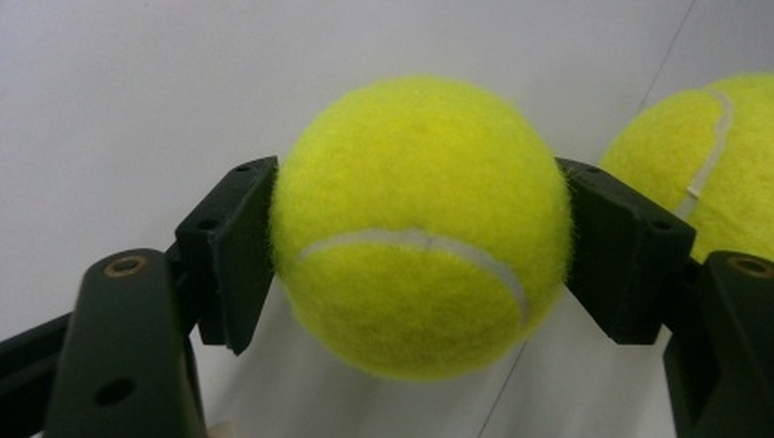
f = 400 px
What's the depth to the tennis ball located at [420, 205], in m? approximately 0.072m
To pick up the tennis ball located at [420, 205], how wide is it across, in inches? approximately 2.6in
